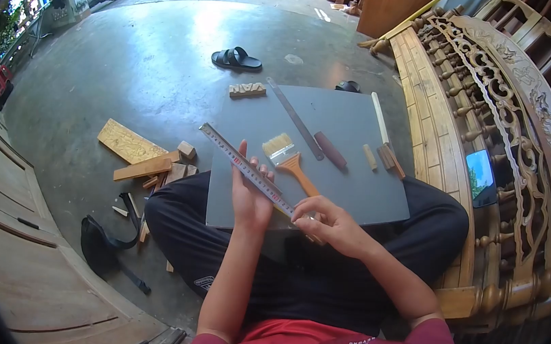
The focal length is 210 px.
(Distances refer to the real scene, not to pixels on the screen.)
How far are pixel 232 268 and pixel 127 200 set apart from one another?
1.649 feet

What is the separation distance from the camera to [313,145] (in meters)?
0.481

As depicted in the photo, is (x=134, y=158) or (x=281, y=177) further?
(x=134, y=158)

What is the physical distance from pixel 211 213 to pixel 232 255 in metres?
0.096

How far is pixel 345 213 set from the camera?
333mm

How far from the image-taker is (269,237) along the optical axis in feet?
1.931

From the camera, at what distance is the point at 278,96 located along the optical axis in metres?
0.541

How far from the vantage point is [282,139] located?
0.474 metres

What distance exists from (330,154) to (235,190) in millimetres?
232

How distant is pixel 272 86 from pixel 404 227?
51.0 cm

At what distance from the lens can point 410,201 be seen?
438 mm

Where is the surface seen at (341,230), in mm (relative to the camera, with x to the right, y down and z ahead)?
(103, 93, 310)

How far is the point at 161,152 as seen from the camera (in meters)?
0.660

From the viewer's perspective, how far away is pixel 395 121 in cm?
88.4

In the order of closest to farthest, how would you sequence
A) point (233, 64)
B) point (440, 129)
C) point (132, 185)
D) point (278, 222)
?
point (278, 222), point (440, 129), point (132, 185), point (233, 64)

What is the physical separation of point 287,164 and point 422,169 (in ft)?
1.440

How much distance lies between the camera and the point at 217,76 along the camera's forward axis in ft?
2.893

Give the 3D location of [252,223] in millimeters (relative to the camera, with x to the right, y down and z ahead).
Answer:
(-40, 91, 358)

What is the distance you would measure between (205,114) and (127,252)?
596 mm

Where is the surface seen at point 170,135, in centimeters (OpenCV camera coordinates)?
(-40.2, -13.4, 71.8)

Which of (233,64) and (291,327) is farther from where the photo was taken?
(233,64)

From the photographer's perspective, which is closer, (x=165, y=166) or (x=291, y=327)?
(x=291, y=327)

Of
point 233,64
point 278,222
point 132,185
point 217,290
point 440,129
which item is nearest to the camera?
point 217,290
